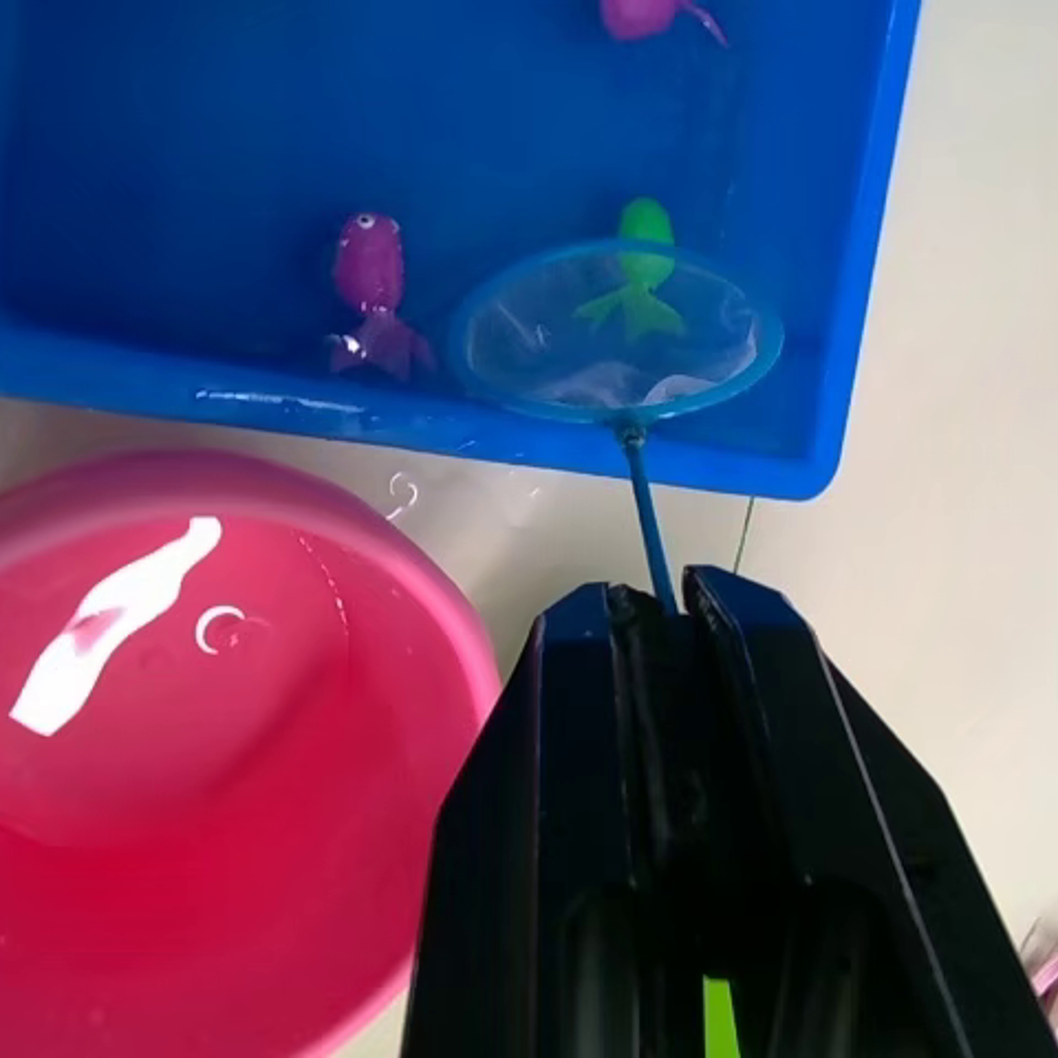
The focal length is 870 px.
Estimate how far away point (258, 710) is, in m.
0.190
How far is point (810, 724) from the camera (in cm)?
6.3
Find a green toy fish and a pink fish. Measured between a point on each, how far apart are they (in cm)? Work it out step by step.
Green toy fish: at (644, 221), depth ≈ 21.0 cm
Pink fish: at (386, 342), depth ≈ 18.3 cm
Difference in the image plane ≈ 6.6 cm
Depth difference = 21.0 - 18.3 = 2.7 cm
Total distance = √(difference in the image plane² + depth difference²) = √(6.6² + 2.7²) = 7.1 cm
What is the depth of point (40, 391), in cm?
12.5
